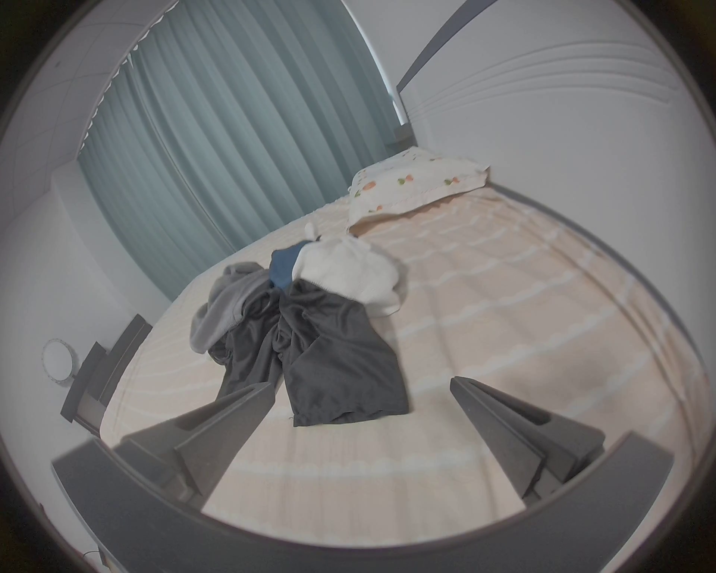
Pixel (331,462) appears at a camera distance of 16.0 centimeters.
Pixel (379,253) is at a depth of 31.8 centimeters.
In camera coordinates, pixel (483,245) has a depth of 31.1 centimeters.
